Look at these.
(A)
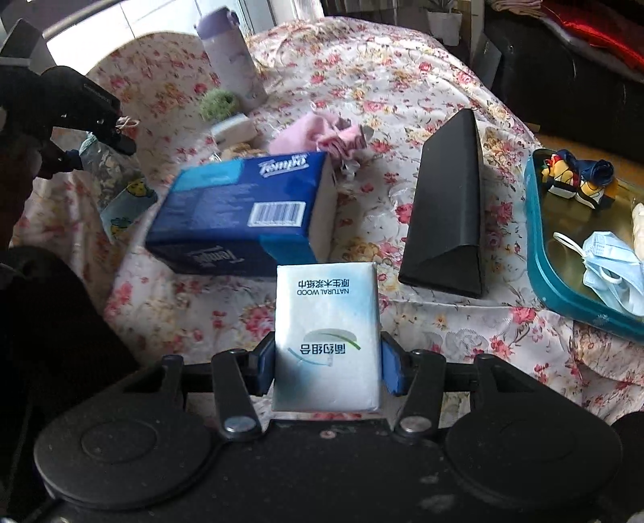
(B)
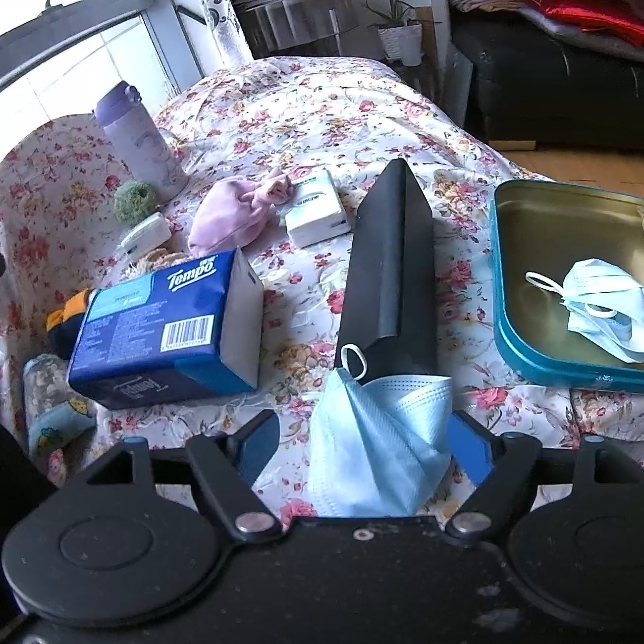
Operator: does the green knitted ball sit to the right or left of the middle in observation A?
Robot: left
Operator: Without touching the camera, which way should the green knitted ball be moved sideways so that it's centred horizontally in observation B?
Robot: right
